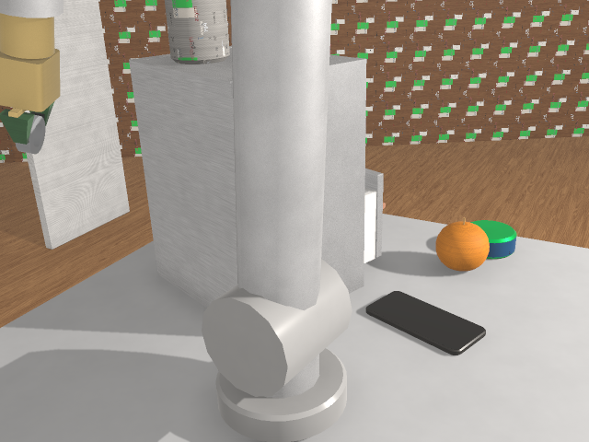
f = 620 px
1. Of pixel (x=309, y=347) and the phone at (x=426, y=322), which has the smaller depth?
pixel (x=309, y=347)
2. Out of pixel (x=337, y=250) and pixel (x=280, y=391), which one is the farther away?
pixel (x=337, y=250)
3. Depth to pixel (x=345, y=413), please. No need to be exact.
661 mm
